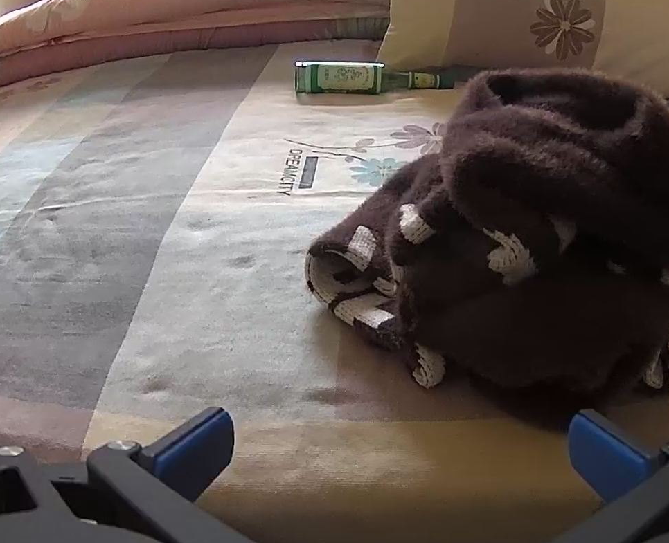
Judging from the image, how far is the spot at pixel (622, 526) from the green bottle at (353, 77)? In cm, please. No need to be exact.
73 cm.
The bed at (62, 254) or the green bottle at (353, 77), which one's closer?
The bed.
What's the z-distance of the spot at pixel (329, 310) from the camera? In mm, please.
381 mm.
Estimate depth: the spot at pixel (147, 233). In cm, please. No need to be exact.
48 cm.
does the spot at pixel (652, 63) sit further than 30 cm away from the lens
Yep.
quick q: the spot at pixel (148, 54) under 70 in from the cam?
Yep.
